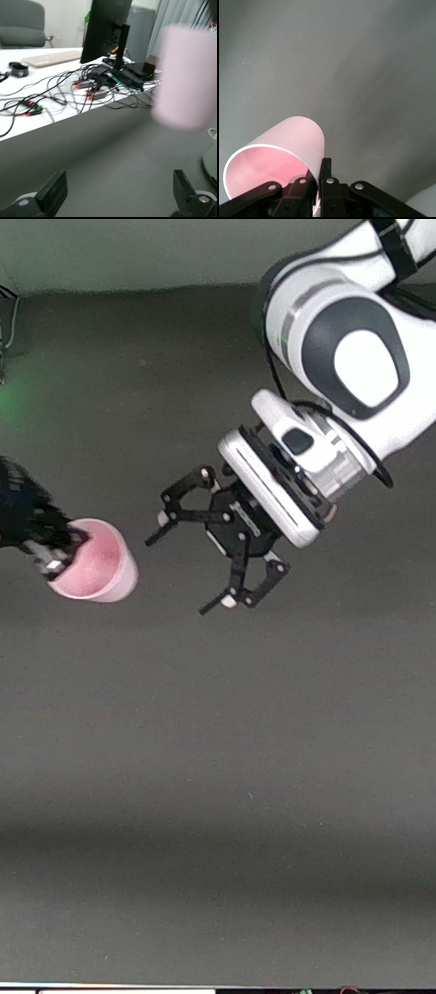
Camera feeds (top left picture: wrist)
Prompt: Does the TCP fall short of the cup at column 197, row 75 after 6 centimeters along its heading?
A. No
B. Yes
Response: A

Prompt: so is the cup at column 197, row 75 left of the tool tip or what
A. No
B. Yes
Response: A

